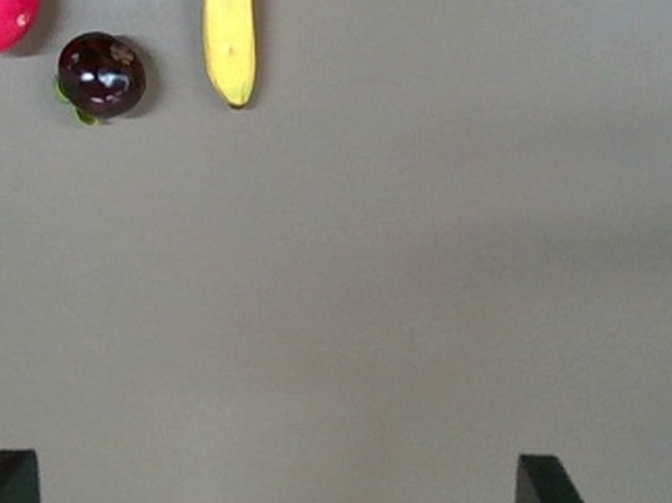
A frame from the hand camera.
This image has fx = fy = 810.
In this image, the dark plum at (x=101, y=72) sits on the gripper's left.
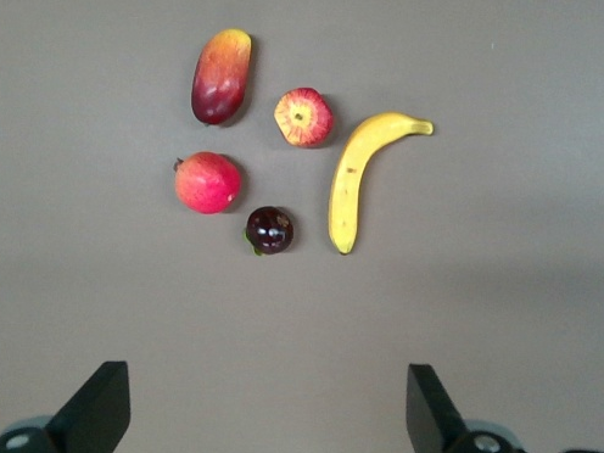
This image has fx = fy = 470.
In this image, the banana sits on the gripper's right.
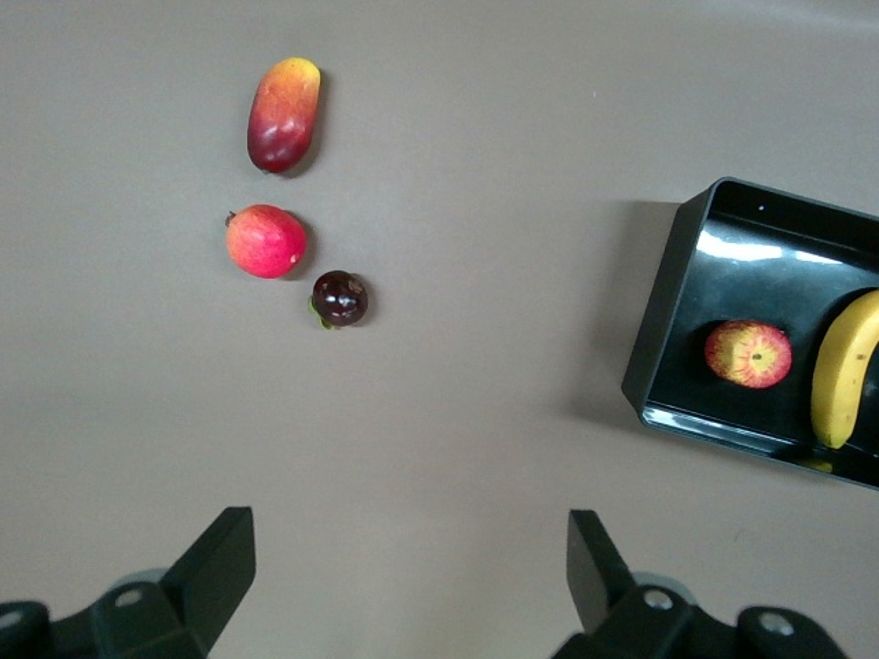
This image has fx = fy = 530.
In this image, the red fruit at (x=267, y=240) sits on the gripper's left.
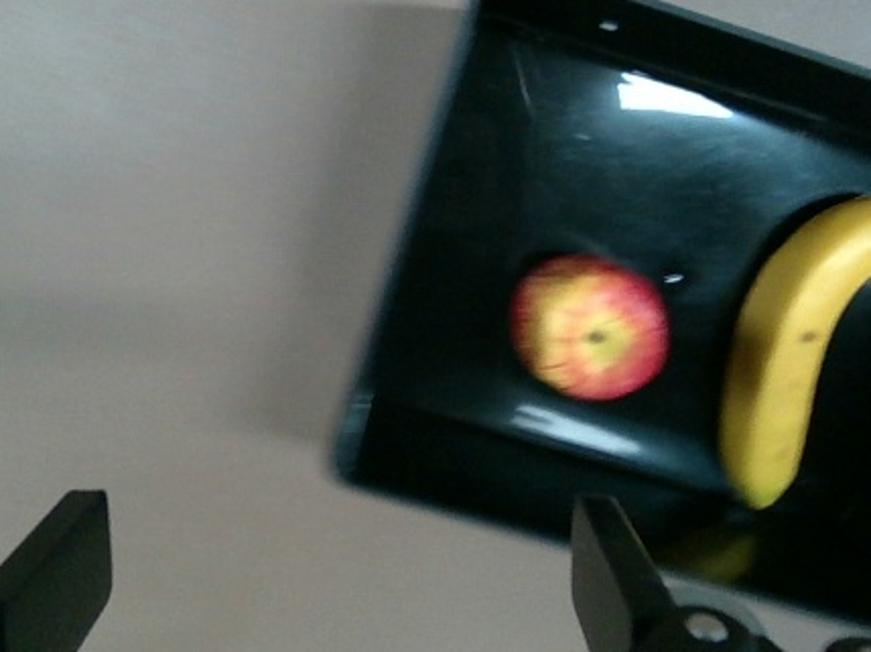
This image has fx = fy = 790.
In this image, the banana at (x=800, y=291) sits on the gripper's right.
